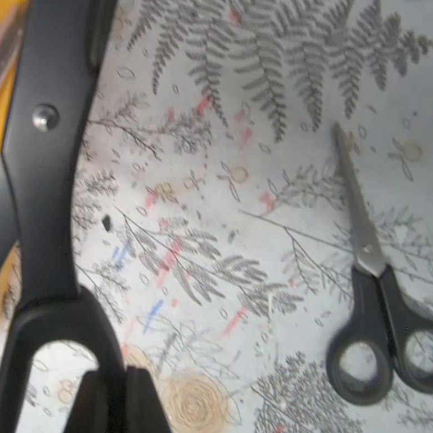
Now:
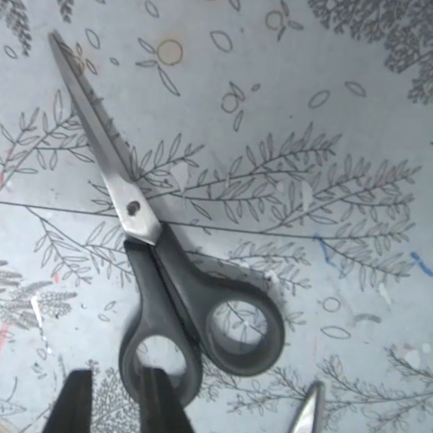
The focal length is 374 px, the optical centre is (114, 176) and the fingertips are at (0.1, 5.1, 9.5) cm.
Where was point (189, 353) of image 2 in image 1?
[385, 366]
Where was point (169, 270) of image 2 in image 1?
[385, 299]
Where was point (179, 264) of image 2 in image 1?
[394, 296]
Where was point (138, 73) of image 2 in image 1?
[387, 160]
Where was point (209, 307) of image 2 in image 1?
[407, 334]
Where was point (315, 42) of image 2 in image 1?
out of view
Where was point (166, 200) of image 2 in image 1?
[387, 249]
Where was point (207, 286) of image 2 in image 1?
[412, 318]
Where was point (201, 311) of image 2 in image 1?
[401, 336]
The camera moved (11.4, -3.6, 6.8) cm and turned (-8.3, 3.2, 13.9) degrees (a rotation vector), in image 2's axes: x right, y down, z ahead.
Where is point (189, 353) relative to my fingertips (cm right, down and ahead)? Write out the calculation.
Match in image 1: (385, 366)
Lens distortion: small
Without the rotation = (385, 366) rotated by (8.3, -3.2, -13.9) degrees = (371, 236)
Disparity in x = 371 - 189 = 182 px
Pixels from centre = 371 - 114 = 257 px
Depth = (focal length · move right - pixels from centre · move ahead) / disparity = (374 · 11.4 - 257 · 6.8) / 182 = (4263.6 - 1747.6) / 182 = 2516 / 182 = 13.8 cm
Right of the camera ≈ 2.8 cm
Down from the camera ≈ 6.1 cm
From the fingertips = (right, down, depth) - fingertips = (2.8, 6.1, 13.8) - (0.1, 5.1, 9.5) = (2.7, 1.0, 4.3) cm
Is that point where the fingertips would close? no
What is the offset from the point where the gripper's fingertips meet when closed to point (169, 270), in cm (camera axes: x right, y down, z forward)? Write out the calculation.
Match in image 1: (385, 299)
Lens distortion: small
Without the rotation = (385, 299) rotated by (8.3, -3.2, -13.9) degrees = (362, 177)
Disparity in x = 362 - 169 = 193 px
Pixels from centre = 362 - 114 = 248 px
Depth = (focal length · move right - pixels from centre · move ahead) / disparity = (374 · 11.4 - 248 · 6.8) / 193 = (4263.6 - 1686.4) / 193 = 2577.2 / 193 = 13.4 cm
Right of the camera ≈ 1.9 cm
Down from the camera ≈ 3.1 cm
From the fingertips = (right, down, depth) - fingertips = (1.9, 3.1, 13.4) - (0.1, 5.1, 9.5) = (1.8, -2.0, 3.9) cm
Is that point where the fingertips would close? no
